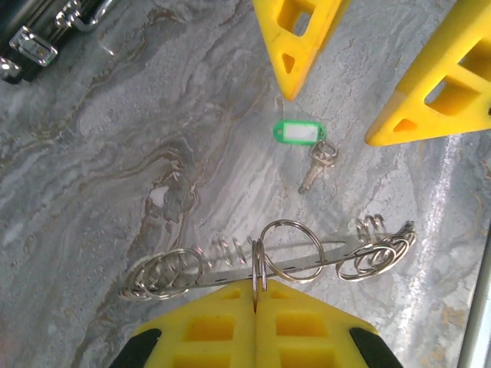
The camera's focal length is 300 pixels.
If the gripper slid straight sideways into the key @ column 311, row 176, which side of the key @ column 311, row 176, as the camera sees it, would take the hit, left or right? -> left
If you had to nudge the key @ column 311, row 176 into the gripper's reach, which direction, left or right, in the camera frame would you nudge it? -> left
